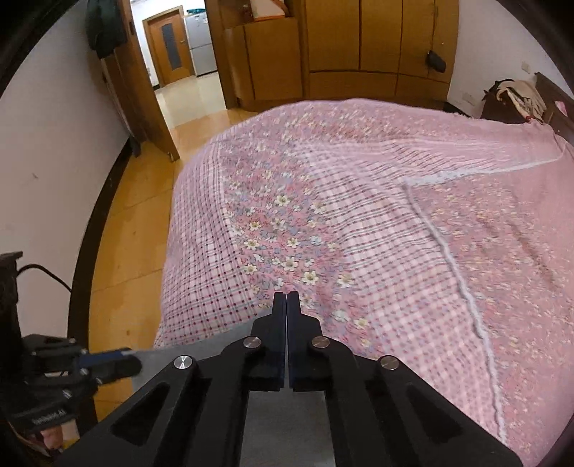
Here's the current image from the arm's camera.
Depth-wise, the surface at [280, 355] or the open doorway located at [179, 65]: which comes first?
surface at [280, 355]
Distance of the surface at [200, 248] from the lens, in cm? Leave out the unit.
17.7
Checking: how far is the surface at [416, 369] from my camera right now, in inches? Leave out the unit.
4.0
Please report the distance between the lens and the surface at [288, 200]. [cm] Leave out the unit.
17.9
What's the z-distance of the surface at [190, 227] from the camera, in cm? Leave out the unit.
19.9
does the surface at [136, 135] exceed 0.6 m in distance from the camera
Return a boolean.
True
